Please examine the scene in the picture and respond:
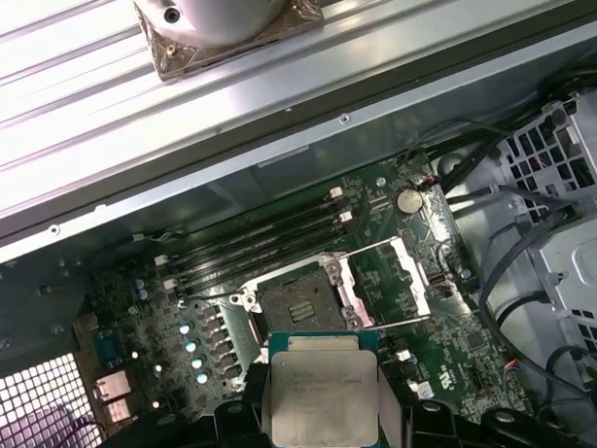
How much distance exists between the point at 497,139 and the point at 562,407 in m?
0.223

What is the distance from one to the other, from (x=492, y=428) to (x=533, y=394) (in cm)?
26.5

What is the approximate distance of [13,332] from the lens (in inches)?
8.25

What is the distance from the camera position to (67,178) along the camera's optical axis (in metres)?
0.344

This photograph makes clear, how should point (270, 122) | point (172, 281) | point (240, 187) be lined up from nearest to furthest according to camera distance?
1. point (270, 122)
2. point (240, 187)
3. point (172, 281)

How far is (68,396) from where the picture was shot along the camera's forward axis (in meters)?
0.256

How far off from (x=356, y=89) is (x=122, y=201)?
4.54 inches

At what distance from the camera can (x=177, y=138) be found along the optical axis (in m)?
0.346

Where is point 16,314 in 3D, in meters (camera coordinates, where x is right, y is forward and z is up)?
(-0.155, 0.209, -0.050)

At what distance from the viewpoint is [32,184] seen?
1.126ft

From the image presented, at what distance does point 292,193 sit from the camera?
0.317m

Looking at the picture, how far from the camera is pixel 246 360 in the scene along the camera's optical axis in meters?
0.307

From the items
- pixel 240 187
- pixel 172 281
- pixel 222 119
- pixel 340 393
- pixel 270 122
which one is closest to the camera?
pixel 340 393

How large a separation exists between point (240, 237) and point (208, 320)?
7.2 centimetres

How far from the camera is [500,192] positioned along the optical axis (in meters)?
0.329

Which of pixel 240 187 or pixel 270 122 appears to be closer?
pixel 270 122

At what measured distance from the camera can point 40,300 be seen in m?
0.229

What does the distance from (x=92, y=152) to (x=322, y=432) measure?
314 millimetres

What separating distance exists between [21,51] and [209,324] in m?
0.308

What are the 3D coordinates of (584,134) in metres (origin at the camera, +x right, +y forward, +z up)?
(0.178, 0.237, 0.056)

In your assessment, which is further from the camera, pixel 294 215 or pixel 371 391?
pixel 294 215

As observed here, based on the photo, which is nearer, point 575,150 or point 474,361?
point 575,150

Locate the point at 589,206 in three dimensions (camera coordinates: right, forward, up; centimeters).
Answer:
(19.0, 24.8, 1.1)
